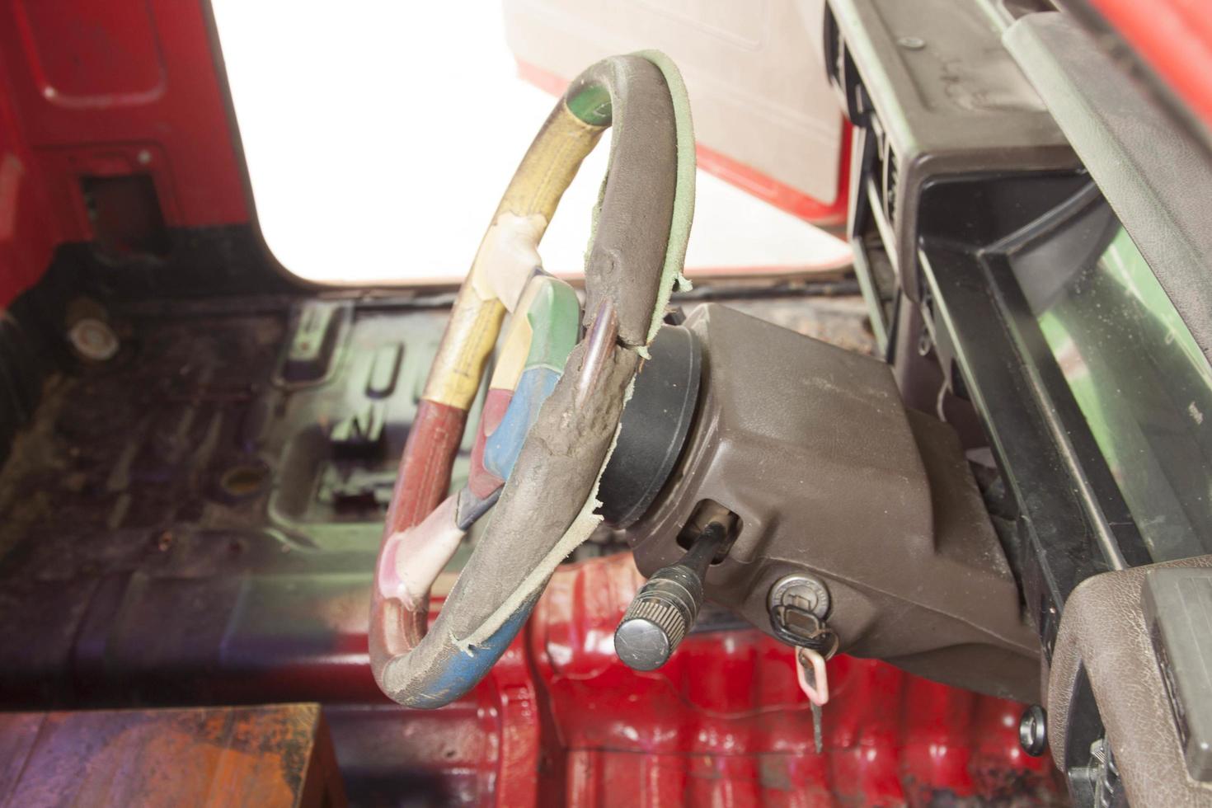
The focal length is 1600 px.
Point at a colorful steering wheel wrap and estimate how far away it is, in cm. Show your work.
Location: (535, 382)
Endpoints: (409, 702), (660, 57)
Span in the image = √((660 - 409)² + (702 - 57)²) = 692 px
Actual span ≈ 36.7 cm
Distance = focal length · actual span / span in the image = 1600 · 36.7 / 692 = 84.9 cm
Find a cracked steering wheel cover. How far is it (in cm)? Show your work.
Location: (566, 429)
Endpoints: (440, 705), (678, 80)
Span in the image = √((678 - 440)² + (705 - 80)²) = 669 px
Actual span ≈ 32.9 cm
Distance = focal length · actual span / span in the image = 1600 · 32.9 / 669 = 78.7 cm
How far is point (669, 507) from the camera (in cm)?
98.7
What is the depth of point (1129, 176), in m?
0.82
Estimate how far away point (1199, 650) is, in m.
0.69
